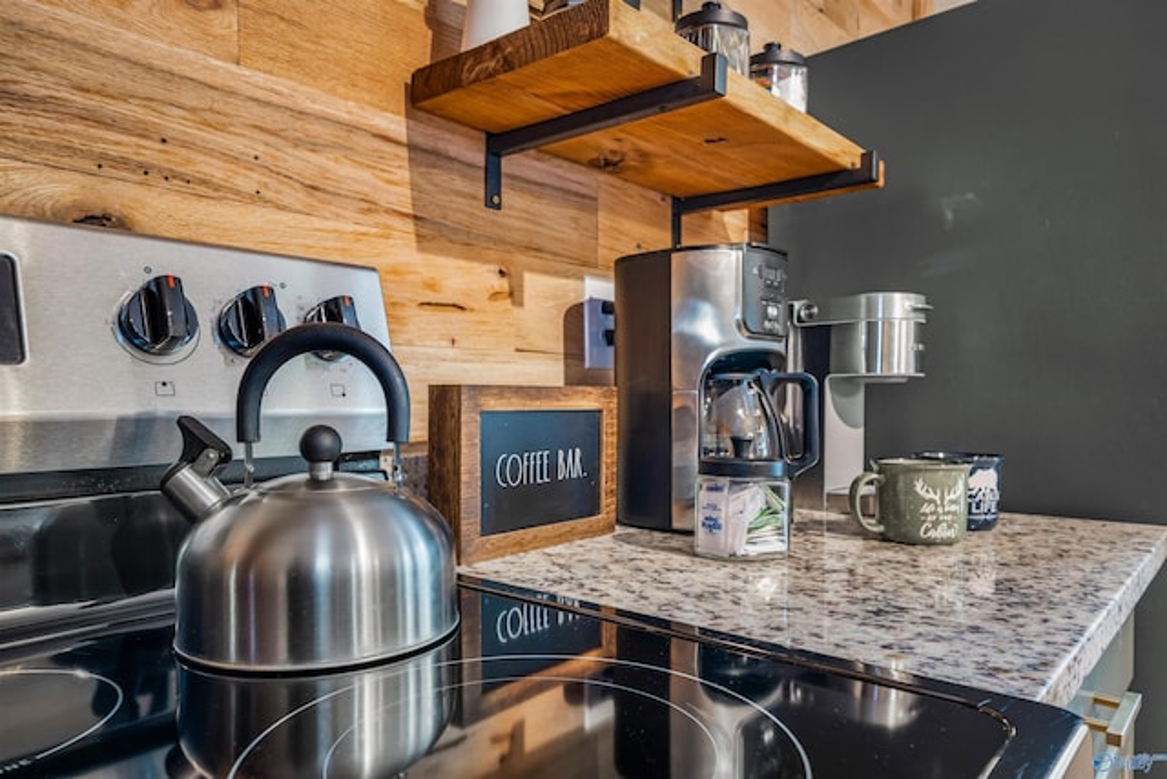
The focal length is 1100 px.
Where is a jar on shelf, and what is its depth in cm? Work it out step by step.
Pixel: (781, 73)
Edge pixels: (761, 51), (805, 110)
Size in pixels = sqrt((805 - 761)^2 + (110 - 51)^2) = 74 px
Physical size: about 9.3 cm
Distance = focal length * physical size / size in pixels = 1100 * 9.3 / 74 = 138.2 cm
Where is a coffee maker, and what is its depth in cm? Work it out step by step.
Pixel: (688, 362)
Edge pixels: (640, 526), (728, 245)
Size in pixels = sqrt((728 - 640)^2 + (526 - 245)^2) = 294 px
Physical size: about 33.7 cm
Distance = focal length * physical size / size in pixels = 1100 * 33.7 / 294 = 126.1 cm
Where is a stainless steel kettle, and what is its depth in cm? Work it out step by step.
Pixel: (305, 542)
Edge pixels: (298, 327), (312, 670)
Size in pixels = sqrt((312 - 298)^2 + (670 - 327)^2) = 343 px
Physical size: about 25.2 cm
Distance = focal length * physical size / size in pixels = 1100 * 25.2 / 343 = 80.8 cm
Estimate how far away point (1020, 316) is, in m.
1.50
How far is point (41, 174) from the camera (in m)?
0.91
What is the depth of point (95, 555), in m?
0.89
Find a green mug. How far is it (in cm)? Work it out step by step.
Pixel: (914, 500)
Edge pixels: (850, 495), (967, 504)
Size in pixels = sqrt((967 - 850)^2 + (504 - 495)^2) = 117 px
Physical size: about 12.8 cm
Distance = focal length * physical size / size in pixels = 1100 * 12.8 / 117 = 120.3 cm
